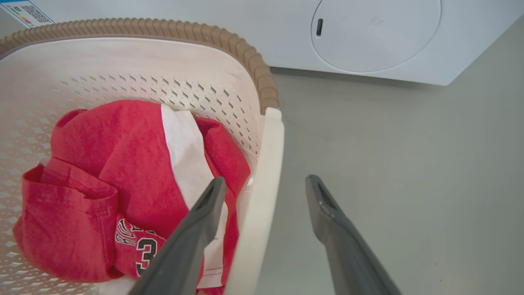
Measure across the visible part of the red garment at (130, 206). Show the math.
Real span ≈ 16.7 cm
Opposite edges: (118, 276), (149, 102)
Span in pixels = sqrt((149 - 118)^2 + (276 - 102)^2) = 177 px
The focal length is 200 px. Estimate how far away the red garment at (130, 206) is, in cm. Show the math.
Depth = focal length * real span / span in pixels = 200 * 16.7 / 177 = 18.9 cm
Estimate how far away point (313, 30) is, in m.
0.216
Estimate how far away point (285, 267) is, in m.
0.204
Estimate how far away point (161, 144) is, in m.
0.182
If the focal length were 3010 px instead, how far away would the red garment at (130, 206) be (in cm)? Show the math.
Depth = focal length * real span / span in pixels = 3010 * 16.7 / 177 = 284.0 cm
